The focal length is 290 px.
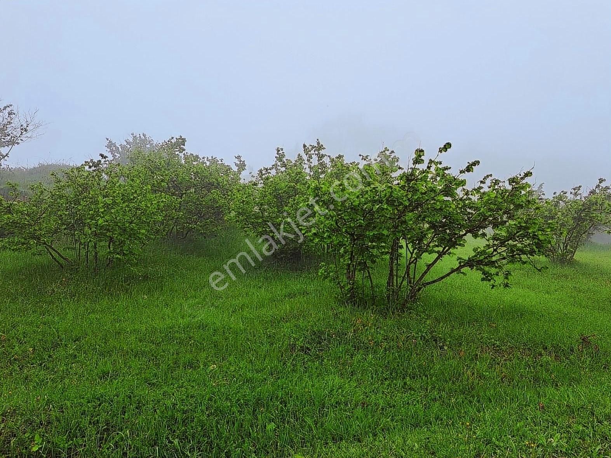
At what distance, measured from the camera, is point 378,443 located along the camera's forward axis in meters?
2.88

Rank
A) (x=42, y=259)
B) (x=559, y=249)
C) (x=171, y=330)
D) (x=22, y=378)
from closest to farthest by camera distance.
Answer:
1. (x=22, y=378)
2. (x=171, y=330)
3. (x=42, y=259)
4. (x=559, y=249)

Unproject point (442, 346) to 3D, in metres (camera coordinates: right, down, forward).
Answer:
(2.17, 1.87, 4.63)

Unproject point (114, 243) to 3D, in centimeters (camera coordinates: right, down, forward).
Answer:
(-456, 35, 692)

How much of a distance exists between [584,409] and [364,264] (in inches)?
133

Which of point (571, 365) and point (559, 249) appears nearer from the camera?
point (571, 365)

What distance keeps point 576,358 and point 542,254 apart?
1.65 m

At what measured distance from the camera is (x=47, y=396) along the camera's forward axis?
10.9 ft

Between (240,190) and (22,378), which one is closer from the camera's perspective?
(22,378)

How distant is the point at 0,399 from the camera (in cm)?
324

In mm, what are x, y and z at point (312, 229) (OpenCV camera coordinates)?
(132, 11, 5594)

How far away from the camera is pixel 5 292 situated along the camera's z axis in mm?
5927

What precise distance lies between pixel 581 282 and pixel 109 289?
42.9 ft

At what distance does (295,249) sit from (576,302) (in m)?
7.15

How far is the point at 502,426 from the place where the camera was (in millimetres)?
3011

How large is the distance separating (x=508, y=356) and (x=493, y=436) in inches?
80.4

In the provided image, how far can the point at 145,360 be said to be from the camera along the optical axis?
416 centimetres

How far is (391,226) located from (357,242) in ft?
2.24

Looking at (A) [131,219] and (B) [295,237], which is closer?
(A) [131,219]

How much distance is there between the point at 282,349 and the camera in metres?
4.51

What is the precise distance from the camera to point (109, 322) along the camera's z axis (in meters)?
5.17

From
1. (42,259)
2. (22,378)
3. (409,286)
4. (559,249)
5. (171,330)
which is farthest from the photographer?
(559,249)

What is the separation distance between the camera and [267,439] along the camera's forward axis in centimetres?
298
